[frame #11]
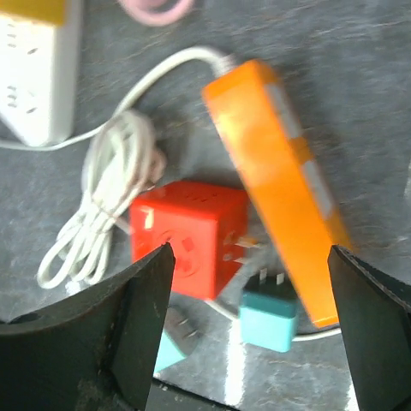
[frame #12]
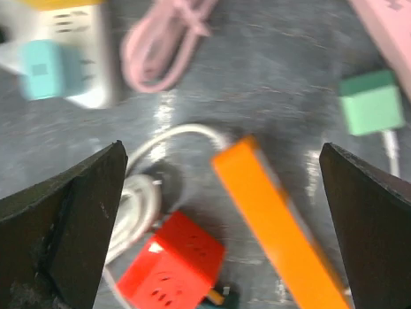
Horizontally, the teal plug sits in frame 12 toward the left.
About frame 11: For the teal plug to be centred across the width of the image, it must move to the left.
